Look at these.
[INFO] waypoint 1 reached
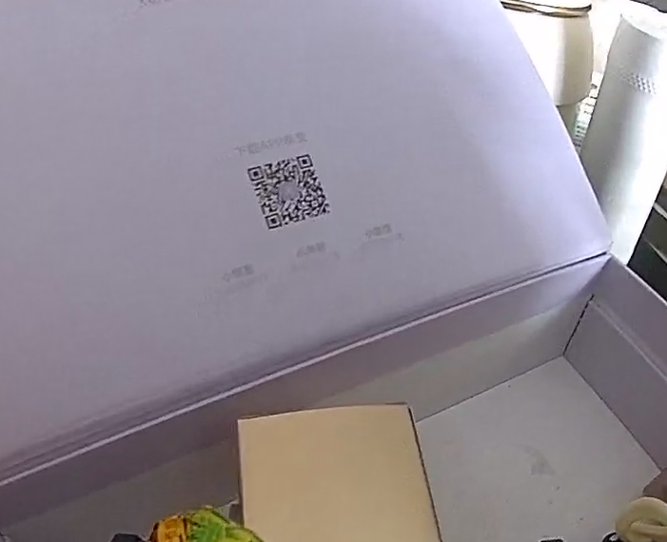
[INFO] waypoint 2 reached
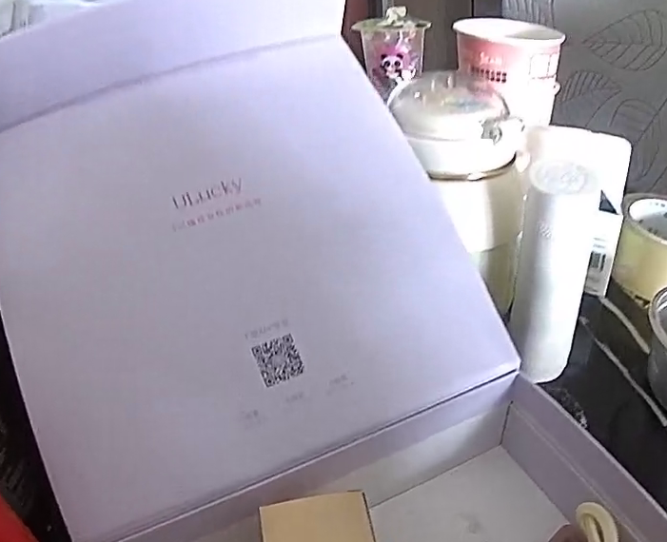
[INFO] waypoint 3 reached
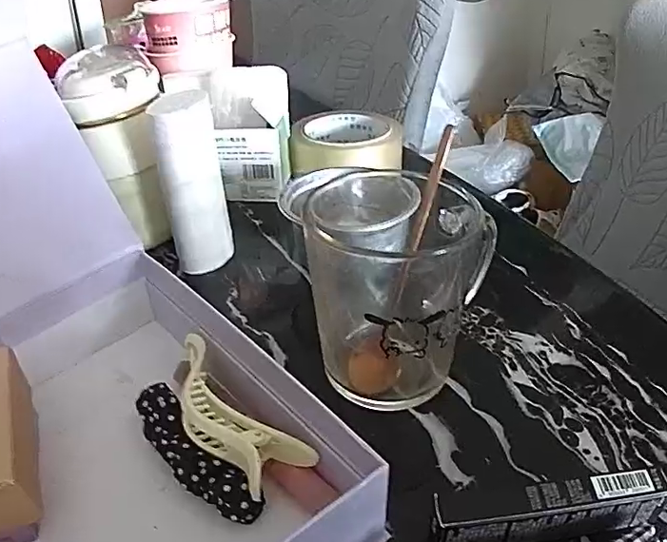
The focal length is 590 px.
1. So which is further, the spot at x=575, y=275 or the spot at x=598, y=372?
The spot at x=575, y=275.
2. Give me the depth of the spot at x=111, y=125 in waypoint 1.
15.0cm.
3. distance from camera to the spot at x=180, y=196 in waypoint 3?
39.9cm.
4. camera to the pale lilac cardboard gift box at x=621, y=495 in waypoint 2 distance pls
22.0cm.
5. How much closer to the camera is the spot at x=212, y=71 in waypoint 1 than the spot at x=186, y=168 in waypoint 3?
22.5cm.
